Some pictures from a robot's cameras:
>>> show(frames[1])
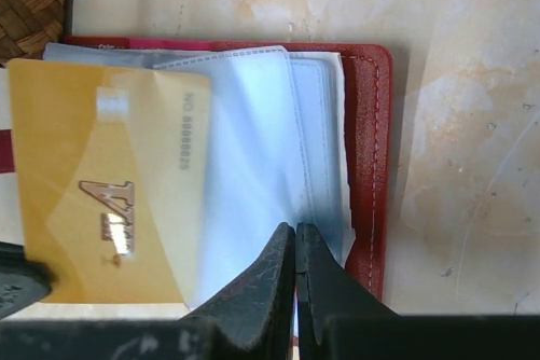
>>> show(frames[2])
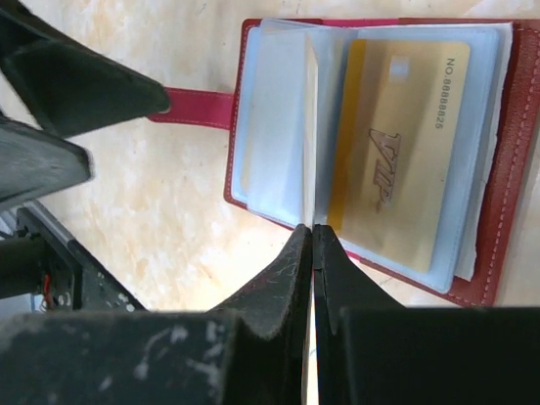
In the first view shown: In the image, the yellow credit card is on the left.
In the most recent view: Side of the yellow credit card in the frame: right.
